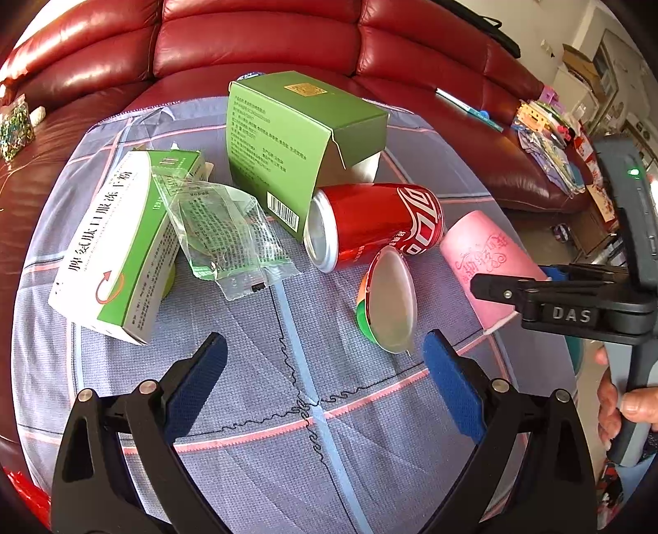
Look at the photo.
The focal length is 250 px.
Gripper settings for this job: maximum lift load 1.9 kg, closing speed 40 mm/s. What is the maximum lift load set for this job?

The maximum lift load is set to 1.9 kg.

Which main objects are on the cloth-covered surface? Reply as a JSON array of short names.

["green carton", "white and green box", "clear plastic packet", "red drink can", "small cup with a silvery lid", "pink cup"]

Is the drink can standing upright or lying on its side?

Lying on its side

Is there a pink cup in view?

Yes, there is

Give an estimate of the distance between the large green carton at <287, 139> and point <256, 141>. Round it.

About 0.03 meters.

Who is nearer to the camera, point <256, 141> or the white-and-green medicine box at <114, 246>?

The white-and-green medicine box at <114, 246>.

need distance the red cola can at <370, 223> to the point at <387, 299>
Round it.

About 0.05 meters.

